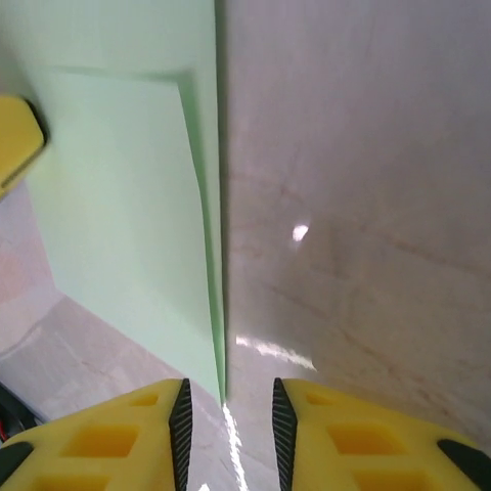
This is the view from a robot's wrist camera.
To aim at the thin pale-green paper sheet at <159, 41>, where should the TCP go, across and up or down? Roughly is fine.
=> 2 cm to the left / 7 cm up.
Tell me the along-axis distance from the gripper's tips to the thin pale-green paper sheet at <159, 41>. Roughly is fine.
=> About 2 cm.
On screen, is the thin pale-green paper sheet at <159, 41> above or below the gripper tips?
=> Above.
